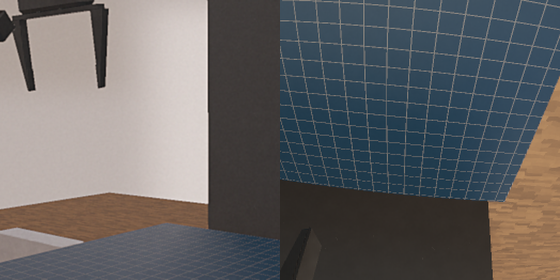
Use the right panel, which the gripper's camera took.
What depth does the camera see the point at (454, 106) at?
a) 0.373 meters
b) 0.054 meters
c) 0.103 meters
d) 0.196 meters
a
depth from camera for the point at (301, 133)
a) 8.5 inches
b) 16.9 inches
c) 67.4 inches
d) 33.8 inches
b
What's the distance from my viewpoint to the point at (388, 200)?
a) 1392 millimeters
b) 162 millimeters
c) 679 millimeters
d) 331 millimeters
c
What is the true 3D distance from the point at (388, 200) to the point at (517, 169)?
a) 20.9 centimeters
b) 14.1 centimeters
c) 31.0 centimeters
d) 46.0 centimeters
c
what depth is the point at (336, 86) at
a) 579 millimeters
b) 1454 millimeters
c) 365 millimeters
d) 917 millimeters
c
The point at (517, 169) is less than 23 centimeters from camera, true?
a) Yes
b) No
b
